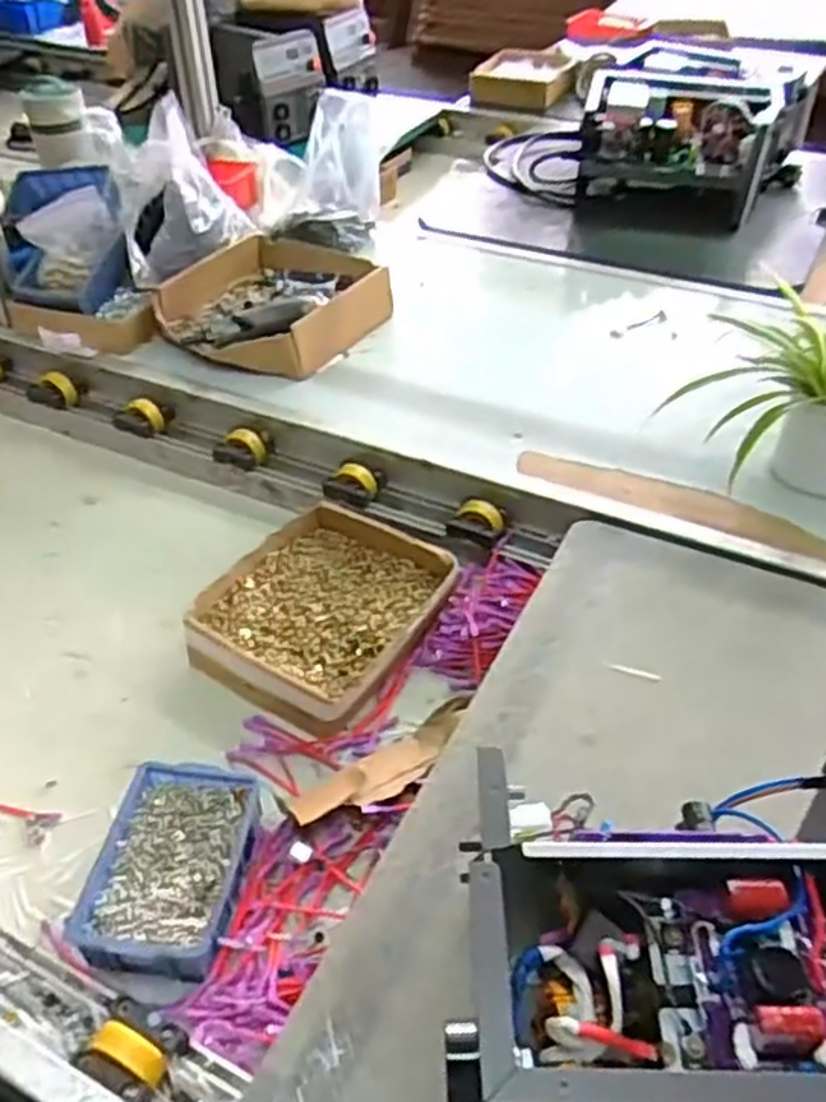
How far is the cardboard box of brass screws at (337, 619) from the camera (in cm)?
85.1
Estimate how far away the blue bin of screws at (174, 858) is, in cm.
65.3
